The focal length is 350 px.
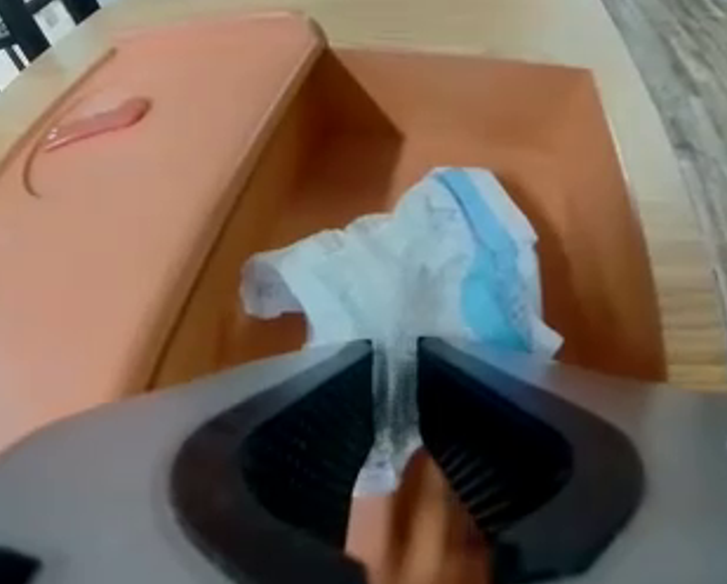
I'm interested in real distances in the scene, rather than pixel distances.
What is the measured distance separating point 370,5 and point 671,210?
1.022 ft

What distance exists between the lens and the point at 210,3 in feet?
1.102

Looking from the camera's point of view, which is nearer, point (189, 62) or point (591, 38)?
point (189, 62)

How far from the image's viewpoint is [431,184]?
0.123 m

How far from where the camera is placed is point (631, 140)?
16.1cm

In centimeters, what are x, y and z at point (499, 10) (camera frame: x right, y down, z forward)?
(12.3, -24.1, 23.2)

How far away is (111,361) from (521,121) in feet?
0.601

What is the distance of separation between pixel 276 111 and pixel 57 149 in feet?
0.366

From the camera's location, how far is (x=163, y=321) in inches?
3.63

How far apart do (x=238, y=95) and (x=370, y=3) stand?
25.6cm

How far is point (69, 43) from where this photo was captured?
380 millimetres

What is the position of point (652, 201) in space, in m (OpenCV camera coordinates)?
(0.147, -0.036, 0.145)

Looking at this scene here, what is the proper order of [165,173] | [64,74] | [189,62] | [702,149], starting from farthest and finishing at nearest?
1. [702,149]
2. [64,74]
3. [189,62]
4. [165,173]

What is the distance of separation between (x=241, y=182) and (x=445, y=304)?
0.077 meters

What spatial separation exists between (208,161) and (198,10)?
40.3cm

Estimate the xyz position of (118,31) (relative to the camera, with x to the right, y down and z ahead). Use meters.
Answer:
(-0.355, -0.327, 0.351)

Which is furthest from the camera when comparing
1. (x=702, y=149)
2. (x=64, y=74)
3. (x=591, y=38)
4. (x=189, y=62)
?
(x=702, y=149)

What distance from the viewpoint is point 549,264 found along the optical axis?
0.145 metres

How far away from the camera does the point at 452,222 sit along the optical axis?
121 millimetres

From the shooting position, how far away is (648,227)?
0.464ft

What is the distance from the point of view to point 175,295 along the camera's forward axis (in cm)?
9.4

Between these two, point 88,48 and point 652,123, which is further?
point 88,48

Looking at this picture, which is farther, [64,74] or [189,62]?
[64,74]
